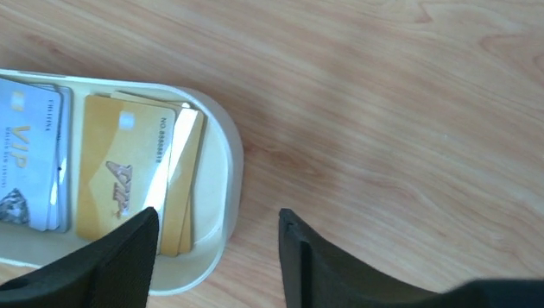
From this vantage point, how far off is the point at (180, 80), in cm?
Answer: 20.1
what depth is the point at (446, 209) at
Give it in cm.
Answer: 19.8
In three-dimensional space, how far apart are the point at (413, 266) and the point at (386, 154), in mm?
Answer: 63
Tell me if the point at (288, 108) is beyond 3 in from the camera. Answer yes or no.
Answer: yes
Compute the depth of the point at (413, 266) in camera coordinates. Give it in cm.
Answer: 20.4
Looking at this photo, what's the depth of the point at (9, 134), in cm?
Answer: 20.5
